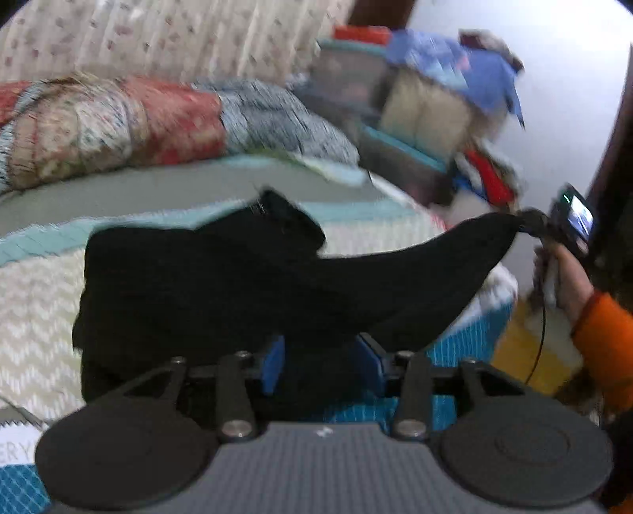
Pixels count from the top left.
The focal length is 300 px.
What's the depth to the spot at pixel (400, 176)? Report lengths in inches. about 35.6 inches
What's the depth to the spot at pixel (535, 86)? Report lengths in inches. about 43.7 inches
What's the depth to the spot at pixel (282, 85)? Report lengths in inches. about 48.7 inches
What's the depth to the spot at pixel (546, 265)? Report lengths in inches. about 12.7 inches
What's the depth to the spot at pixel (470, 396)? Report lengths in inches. about 2.7 inches
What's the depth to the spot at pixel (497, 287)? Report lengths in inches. about 21.0 inches
